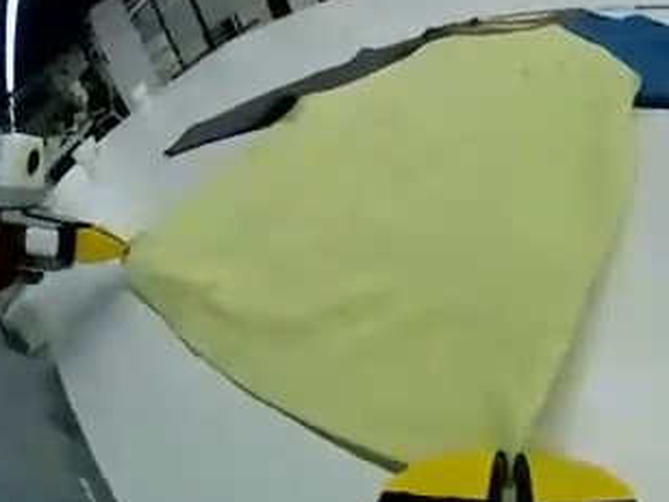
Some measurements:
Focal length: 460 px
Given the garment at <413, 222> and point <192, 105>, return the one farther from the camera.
Point <192, 105>.
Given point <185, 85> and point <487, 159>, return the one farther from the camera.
Point <185, 85>.
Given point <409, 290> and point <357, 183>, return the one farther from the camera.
Point <357, 183>.
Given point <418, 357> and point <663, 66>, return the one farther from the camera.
Point <663, 66>.
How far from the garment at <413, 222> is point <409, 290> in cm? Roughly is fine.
About 5 centimeters.
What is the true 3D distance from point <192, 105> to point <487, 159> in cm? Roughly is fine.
About 81 centimeters.
